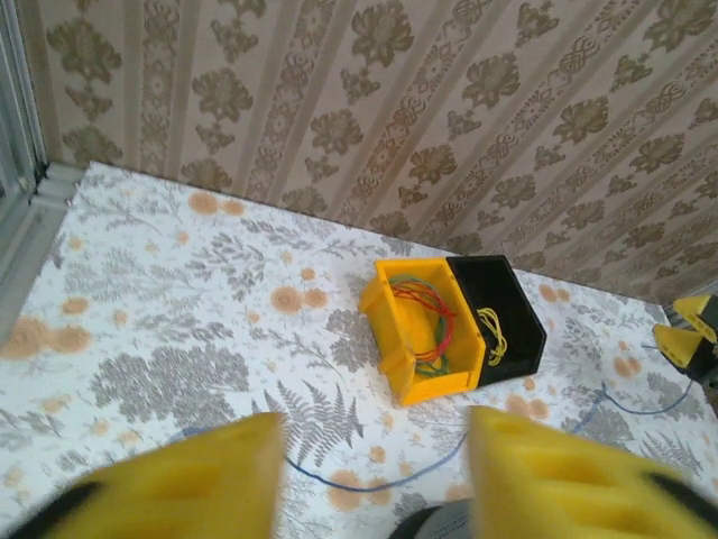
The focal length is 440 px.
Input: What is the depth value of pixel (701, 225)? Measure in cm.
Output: Looks like 73 centimeters.
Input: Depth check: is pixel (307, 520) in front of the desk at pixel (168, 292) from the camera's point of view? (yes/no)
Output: yes
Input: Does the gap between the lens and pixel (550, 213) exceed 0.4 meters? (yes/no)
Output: yes
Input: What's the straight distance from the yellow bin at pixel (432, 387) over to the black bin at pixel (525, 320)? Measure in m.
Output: Looks like 0.20 meters.
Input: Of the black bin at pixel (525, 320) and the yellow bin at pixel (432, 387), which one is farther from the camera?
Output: Looks like the black bin.
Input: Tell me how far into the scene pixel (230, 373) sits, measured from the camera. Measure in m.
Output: Around 0.49 meters.
